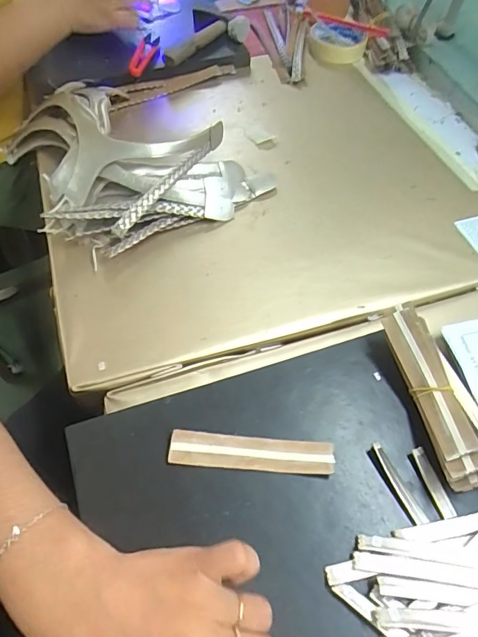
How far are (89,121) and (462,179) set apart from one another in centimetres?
43.6

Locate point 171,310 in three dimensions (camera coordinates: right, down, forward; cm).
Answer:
(-6.4, -0.8, 43.1)

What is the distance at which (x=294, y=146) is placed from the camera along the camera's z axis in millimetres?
571

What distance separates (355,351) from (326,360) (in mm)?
28

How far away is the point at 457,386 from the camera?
1.290 feet

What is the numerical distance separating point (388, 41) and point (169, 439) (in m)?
0.638

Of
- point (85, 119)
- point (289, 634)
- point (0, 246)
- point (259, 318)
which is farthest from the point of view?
point (0, 246)

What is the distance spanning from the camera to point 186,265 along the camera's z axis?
0.463m

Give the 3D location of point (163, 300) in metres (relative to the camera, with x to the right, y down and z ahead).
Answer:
(-0.073, -0.018, 0.438)

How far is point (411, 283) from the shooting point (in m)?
0.460

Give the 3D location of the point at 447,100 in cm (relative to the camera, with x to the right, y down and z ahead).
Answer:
(28.9, -30.3, 63.2)

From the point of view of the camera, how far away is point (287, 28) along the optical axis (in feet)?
2.312

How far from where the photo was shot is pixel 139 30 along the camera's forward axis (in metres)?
0.676

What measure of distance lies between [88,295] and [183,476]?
0.668 feet

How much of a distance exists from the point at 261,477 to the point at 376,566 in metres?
0.094

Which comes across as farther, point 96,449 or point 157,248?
point 157,248

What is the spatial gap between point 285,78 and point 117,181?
1.066 feet

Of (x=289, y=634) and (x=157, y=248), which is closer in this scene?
(x=289, y=634)

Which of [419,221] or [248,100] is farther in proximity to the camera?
[248,100]

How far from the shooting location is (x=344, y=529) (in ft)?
1.041

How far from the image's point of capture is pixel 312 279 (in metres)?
0.459

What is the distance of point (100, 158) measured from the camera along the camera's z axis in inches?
18.60

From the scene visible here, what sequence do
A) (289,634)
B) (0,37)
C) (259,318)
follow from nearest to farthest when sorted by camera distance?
(289,634)
(259,318)
(0,37)
